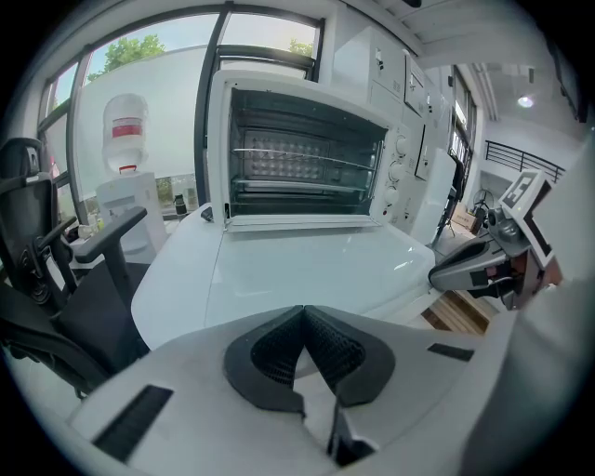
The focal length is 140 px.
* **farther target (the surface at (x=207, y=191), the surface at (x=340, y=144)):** surface at (x=207, y=191)
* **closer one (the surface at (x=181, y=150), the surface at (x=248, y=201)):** surface at (x=248, y=201)
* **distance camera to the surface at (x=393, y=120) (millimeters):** 216
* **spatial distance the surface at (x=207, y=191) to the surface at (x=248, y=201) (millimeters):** 1053
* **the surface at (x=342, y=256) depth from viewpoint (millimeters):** 240
